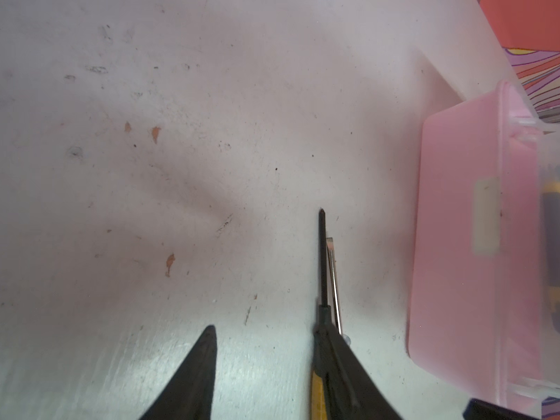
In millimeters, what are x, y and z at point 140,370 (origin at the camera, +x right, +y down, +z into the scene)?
(-68, 73, 111)

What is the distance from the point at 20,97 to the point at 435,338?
0.317m

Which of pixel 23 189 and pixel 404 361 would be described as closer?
pixel 23 189

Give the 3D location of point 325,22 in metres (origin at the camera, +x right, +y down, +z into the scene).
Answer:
(0.037, -0.145, 0.194)

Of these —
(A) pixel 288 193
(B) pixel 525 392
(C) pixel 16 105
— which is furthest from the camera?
(B) pixel 525 392

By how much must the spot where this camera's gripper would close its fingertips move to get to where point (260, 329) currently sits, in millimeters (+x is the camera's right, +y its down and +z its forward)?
(-6, 21, 54)

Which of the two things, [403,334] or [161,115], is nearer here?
[161,115]

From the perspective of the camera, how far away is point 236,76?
14.6cm

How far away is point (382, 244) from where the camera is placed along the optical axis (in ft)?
0.739

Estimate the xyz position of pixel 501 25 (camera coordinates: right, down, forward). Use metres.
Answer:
(0.426, -0.334, 0.473)

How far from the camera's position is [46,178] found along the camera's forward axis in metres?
0.094

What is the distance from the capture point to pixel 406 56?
26.7cm

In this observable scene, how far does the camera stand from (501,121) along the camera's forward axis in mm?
212

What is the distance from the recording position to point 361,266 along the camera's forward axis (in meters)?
0.207

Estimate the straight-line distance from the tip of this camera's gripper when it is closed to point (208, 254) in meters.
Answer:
0.057

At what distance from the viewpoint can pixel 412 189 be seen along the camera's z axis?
0.261 metres

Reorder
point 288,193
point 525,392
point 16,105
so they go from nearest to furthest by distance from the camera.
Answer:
1. point 16,105
2. point 288,193
3. point 525,392

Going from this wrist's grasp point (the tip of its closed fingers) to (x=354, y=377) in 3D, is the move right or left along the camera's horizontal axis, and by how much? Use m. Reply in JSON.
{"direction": "right", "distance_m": 0.027}

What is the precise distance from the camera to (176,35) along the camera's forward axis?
0.412 ft

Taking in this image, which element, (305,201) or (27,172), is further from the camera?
(305,201)

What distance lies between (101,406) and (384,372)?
0.712 feet

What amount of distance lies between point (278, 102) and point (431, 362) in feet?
0.814

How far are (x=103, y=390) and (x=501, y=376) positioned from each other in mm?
254

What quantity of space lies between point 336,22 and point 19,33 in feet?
0.686

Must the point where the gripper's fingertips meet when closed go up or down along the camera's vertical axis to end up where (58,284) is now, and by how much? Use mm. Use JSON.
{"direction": "up", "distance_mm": 20}

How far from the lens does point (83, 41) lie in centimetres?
10.2

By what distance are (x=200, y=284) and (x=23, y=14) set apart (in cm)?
13.6
